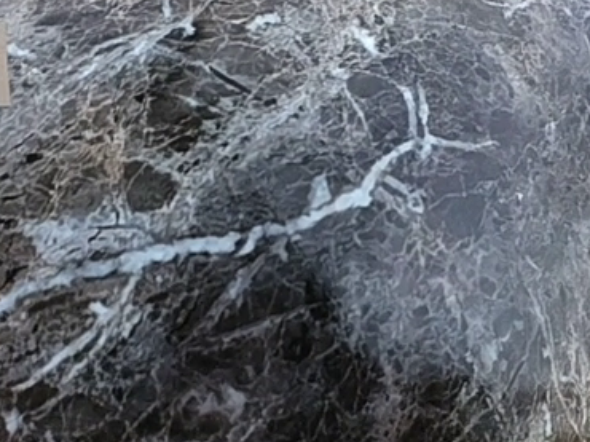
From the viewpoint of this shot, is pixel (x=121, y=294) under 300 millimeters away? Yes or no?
Yes.

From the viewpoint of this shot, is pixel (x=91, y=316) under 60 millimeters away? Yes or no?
No.

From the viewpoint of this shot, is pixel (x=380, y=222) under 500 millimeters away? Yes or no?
Yes.

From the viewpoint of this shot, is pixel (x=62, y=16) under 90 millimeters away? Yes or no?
No.

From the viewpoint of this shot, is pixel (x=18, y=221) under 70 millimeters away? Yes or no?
No.

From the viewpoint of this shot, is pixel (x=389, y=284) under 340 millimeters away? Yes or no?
Yes.

